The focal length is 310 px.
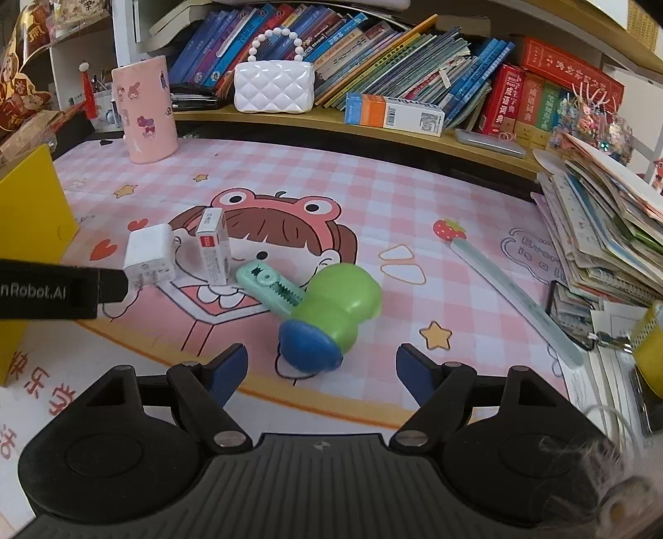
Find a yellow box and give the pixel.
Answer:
[29, 207]

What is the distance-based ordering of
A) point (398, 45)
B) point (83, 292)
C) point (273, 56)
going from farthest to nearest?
point (273, 56)
point (398, 45)
point (83, 292)

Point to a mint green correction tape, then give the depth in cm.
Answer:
[269,288], 22.1 cm

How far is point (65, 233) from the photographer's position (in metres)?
0.261

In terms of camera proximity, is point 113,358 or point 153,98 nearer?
point 113,358

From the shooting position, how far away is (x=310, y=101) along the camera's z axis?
1.392 feet

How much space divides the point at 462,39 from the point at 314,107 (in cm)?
27.5

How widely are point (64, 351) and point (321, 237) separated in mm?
253

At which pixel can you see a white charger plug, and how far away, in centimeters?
(150, 253), 22.7 centimeters

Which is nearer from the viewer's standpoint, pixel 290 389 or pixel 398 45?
pixel 290 389

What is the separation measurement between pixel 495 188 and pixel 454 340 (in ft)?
1.075

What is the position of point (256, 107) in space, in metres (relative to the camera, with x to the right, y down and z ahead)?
(-0.100, -0.264, 0.431)

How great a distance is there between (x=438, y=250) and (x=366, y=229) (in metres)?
0.074

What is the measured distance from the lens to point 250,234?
288 millimetres

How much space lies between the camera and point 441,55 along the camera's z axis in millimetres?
357

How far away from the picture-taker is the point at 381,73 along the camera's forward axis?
0.405m

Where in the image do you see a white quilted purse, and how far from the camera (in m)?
(273, 87), 0.408 m

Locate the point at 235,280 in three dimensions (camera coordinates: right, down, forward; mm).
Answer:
(-68, 4, 245)

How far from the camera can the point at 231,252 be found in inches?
9.71

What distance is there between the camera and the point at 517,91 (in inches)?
14.42

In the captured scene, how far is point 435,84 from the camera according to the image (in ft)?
1.288

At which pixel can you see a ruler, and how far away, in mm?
(513, 298), 238 mm

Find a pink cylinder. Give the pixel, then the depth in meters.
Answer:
(146,110), 0.350 meters
